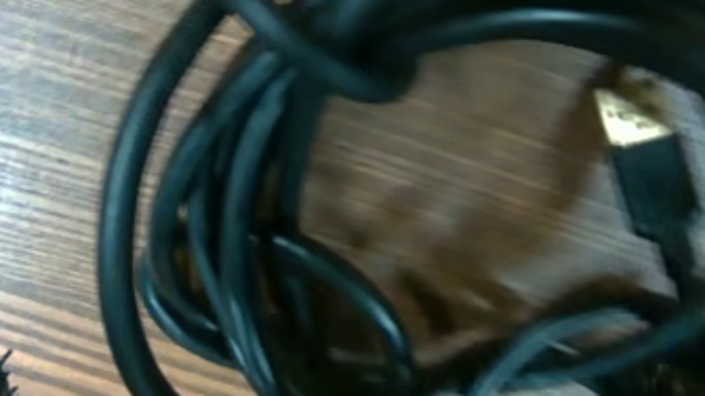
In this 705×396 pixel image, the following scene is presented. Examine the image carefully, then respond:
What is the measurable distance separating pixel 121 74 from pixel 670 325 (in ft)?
0.420

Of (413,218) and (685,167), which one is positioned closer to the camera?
(685,167)

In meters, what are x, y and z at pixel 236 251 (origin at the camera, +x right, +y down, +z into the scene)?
(-0.022, 0.010, 0.130)

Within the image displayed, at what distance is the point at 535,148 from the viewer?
0.513 ft

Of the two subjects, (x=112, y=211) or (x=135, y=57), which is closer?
(x=112, y=211)

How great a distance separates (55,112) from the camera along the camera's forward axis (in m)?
0.146

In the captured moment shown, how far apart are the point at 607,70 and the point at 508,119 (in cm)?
2.3

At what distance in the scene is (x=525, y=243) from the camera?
16.6 cm

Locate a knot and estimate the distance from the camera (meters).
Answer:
[295, 7], 0.105 meters

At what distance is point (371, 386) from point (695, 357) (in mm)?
69

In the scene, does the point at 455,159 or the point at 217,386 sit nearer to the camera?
the point at 455,159

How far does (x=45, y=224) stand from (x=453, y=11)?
10.6cm

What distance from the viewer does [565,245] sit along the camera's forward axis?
0.167 m

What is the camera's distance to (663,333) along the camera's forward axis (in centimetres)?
14.6

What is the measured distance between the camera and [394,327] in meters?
0.145

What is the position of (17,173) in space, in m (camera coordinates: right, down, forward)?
(-0.075, -0.005, 0.150)

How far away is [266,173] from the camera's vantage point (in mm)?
128

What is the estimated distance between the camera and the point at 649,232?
0.146m

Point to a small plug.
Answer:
(645,144)
